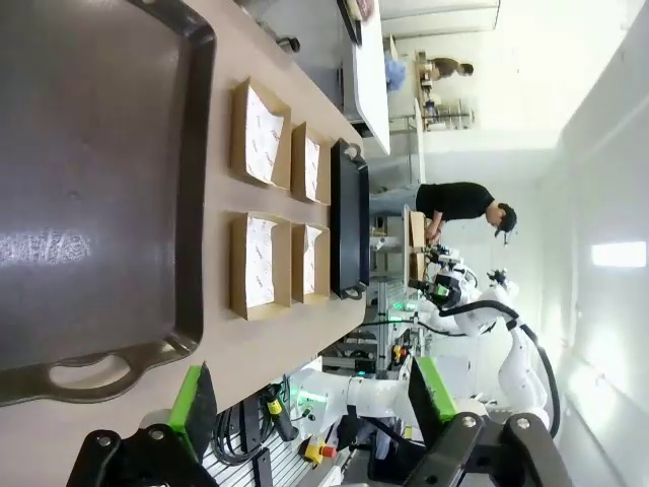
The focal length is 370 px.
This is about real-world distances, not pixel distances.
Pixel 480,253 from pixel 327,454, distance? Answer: 340.6 cm
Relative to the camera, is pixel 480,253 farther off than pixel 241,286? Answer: yep
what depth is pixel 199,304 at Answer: 37.8 cm
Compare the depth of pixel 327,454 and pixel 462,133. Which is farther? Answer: pixel 462,133
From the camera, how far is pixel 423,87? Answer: 369.8 cm
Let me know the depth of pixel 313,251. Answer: 75.1 cm
